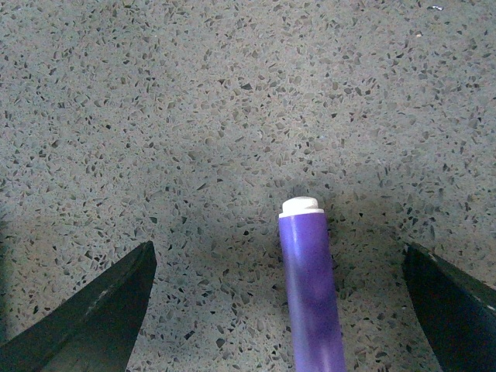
> In the gripper's frame, what's the up/down move from the current aim to the purple pen at <310, 294>? (in mm) Roughly is fine.
4mm down.
> How far to the side of the end effector does the purple pen at <310, 294> lie? (in mm) Roughly is fine.
10mm right.
